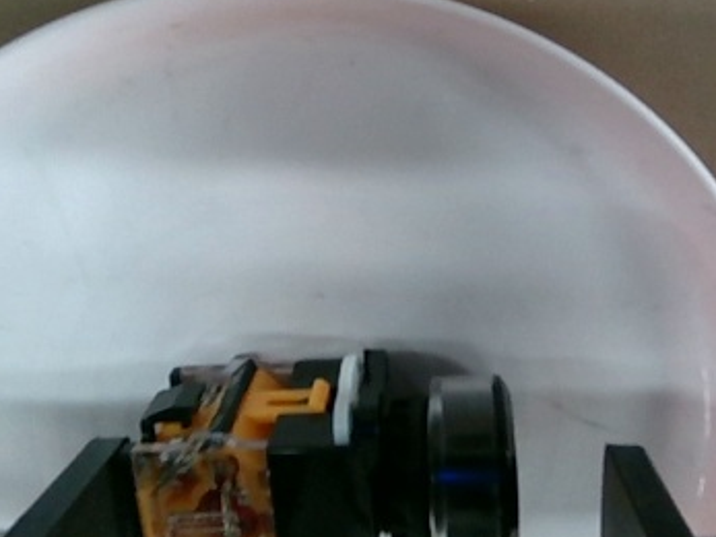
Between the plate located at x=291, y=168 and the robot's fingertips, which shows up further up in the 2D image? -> the plate located at x=291, y=168
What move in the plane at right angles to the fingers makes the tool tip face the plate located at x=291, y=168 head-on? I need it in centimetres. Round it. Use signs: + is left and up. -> +1, +6
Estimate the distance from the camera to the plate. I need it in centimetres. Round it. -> 15
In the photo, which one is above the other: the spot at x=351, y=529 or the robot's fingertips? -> the robot's fingertips
